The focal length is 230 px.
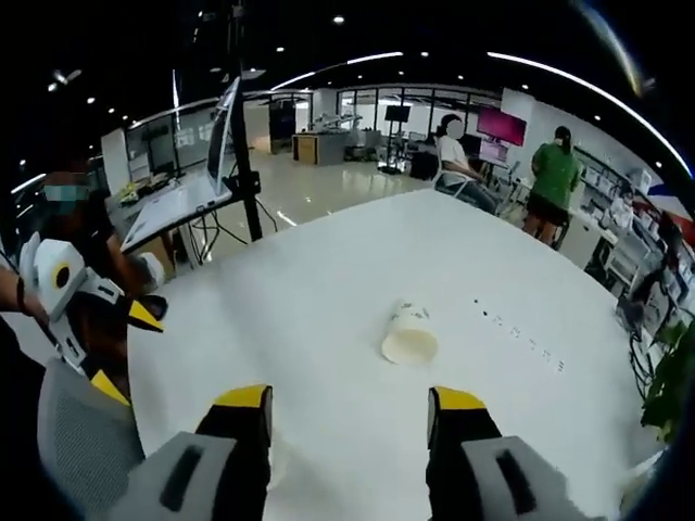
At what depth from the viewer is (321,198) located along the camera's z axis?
280.8 centimetres

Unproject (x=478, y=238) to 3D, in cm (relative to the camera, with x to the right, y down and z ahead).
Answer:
(40.3, -12.9, 62.3)

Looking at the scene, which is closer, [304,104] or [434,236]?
[434,236]

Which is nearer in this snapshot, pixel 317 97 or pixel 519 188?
pixel 519 188

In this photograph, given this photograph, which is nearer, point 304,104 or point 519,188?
point 519,188

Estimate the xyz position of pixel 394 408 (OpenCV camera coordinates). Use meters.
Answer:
(0.058, 0.163, 0.252)

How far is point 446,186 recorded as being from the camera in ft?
6.004

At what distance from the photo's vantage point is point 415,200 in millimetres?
835

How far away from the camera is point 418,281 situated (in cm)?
44.8

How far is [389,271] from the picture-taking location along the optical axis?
46.8cm

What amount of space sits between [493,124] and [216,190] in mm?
2729

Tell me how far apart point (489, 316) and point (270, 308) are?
1.321 feet

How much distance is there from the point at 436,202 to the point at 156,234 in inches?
36.42

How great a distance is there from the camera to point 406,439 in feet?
0.716

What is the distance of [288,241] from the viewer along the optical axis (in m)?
0.555

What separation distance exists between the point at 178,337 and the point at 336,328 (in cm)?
28.3

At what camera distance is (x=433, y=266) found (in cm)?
49.3

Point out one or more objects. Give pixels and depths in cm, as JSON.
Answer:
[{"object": "stand", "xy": [185, 197], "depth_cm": 43.8}]
